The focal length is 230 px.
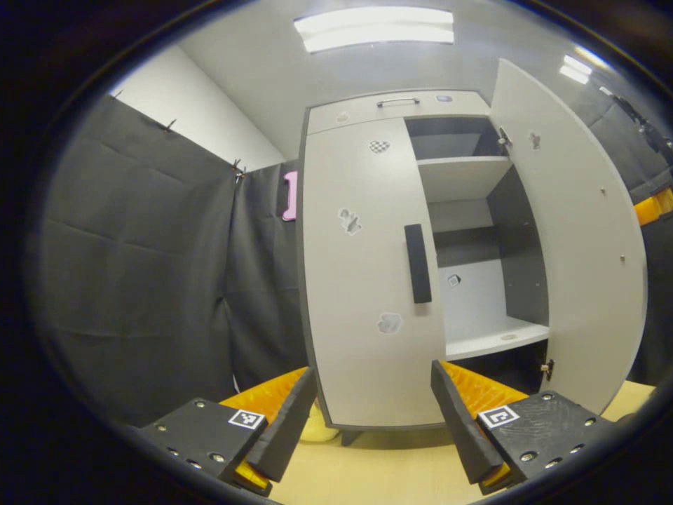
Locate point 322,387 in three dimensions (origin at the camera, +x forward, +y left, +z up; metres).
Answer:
(0.404, 0.044, -0.328)

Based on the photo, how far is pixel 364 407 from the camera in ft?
1.193

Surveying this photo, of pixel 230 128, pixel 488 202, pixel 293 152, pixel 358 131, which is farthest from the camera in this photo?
pixel 293 152

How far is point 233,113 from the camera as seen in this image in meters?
1.680

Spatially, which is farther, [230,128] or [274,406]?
[230,128]

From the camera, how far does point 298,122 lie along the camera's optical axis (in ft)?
7.042

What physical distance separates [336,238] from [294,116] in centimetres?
236.2

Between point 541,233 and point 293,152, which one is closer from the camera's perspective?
point 541,233

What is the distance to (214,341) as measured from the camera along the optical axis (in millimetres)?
863

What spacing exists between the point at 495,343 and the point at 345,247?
397 millimetres

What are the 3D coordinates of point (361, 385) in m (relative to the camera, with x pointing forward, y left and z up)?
(0.376, -0.039, -0.303)

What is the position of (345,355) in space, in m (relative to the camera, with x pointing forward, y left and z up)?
(0.399, -0.011, -0.229)

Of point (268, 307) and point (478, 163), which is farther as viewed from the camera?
point (268, 307)

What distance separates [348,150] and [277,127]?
2334 millimetres

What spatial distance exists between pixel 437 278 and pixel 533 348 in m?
0.380

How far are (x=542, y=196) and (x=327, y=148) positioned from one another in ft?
1.653

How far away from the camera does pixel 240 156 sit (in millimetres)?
1825

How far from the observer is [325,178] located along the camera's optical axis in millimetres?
484

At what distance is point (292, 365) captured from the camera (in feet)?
3.159

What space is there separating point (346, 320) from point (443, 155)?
0.671 m

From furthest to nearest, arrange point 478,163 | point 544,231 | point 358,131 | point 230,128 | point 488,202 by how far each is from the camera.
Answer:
point 230,128, point 488,202, point 358,131, point 478,163, point 544,231

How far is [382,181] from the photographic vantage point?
437 mm

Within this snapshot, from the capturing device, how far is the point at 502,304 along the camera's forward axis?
1.840 feet
